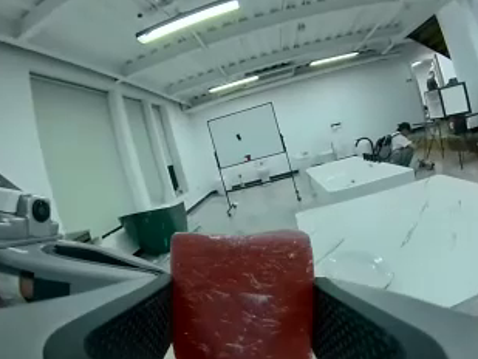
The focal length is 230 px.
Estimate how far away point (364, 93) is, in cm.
478.6
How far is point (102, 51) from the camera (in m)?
2.81
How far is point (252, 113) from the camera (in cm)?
405.7
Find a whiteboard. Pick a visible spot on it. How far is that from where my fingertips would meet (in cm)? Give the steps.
Where the fingertips would meet: at (232, 276), depth ≈ 10.7 cm
Whiteboard: at (245, 136), depth ≈ 413.2 cm
Forward = object depth − fingertip depth = 413.2 − 10.7 = 402.5 cm
Right of the fingertips ≈ -2.7 cm
Down from the fingertips ≈ -58.0 cm
Straight-line distance = √(forward² + right² + down²) = √(402.5² + (-2.7)² + (-58.0)²) = 406.7 cm
